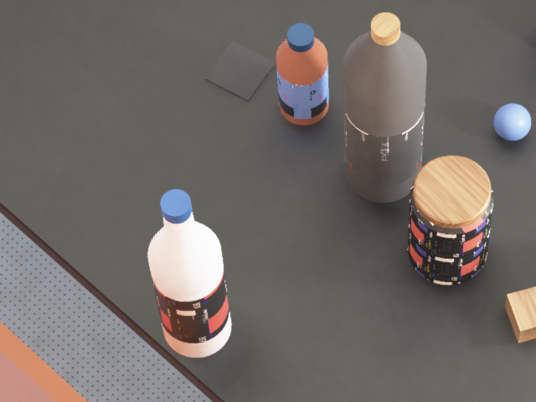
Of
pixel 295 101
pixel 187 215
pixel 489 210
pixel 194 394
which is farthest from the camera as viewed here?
pixel 194 394

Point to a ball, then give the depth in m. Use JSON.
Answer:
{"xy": [512, 121], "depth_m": 2.378}

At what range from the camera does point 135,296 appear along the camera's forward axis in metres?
2.341

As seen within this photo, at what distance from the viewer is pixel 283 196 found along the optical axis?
7.847 feet

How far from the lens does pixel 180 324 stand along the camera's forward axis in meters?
2.227

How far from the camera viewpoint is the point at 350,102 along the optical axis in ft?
7.281

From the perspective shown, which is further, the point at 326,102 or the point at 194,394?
the point at 194,394

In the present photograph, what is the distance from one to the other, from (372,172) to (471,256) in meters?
0.148

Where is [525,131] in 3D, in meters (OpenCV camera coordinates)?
(0.294, -0.080, 2.386)

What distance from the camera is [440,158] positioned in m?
2.232

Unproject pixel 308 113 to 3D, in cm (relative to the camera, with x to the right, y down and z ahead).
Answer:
(4.7, -10.1, 240.9)

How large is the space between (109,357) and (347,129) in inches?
40.12

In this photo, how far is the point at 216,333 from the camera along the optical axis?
7.440 ft

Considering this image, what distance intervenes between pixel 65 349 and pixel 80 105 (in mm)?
823

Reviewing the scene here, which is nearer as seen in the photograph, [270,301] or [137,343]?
[270,301]

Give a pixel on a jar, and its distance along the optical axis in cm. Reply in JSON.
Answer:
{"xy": [450, 219], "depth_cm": 219.9}

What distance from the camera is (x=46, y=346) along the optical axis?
320.5cm

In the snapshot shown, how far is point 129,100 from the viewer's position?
96.78 inches

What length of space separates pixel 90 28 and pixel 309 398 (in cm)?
54.6
